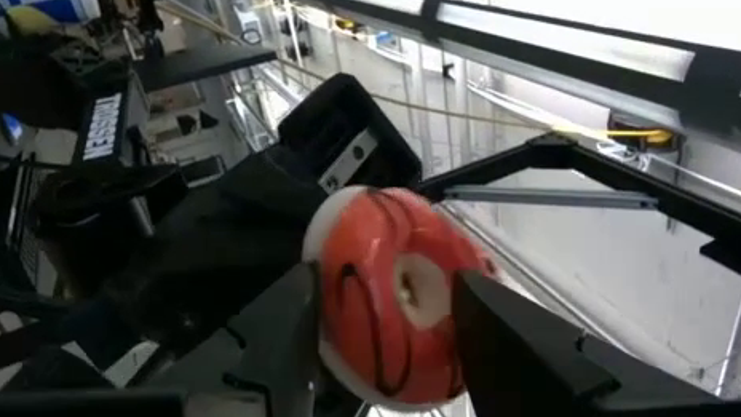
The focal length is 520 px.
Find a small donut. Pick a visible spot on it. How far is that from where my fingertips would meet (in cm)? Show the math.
Where the fingertips would meet: pixel (394, 288), depth ~ 11.0 cm
Small donut: pixel (390, 251), depth ~ 10.2 cm
Ahead = object depth - fingertip depth = 10.2 - 11.0 = -0.8 cm
Right of the fingertips ~ -0.1 cm
Down from the fingertips ~ -0.8 cm
Distance = sqrt(ahead**2 + right**2 + down**2) = sqrt((-0.8)**2 + (-0.1)**2 + (-0.8)**2) = 1.1 cm
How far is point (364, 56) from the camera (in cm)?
410.6
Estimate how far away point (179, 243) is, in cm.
16.3
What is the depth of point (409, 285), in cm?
10.4
